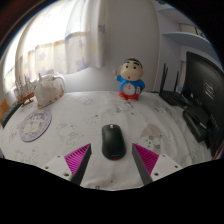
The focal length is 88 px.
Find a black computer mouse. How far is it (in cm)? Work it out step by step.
Pixel: (113, 141)
Opposite edges: (102, 142), (124, 142)
Span in the image = 124 - 102 = 22 px
Real span ≈ 6.3 cm
Depth = focal length * real span / span in the image = 88 * 6.3 / 22 = 25.2 cm
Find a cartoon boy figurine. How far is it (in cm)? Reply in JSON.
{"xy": [130, 80], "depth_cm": 38.9}
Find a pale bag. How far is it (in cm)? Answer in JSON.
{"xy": [48, 91], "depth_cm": 37.9}
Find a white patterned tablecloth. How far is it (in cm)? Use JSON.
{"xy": [80, 118], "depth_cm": 33.7}
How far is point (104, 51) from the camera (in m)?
0.515
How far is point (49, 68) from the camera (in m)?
0.595
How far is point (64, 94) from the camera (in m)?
0.511
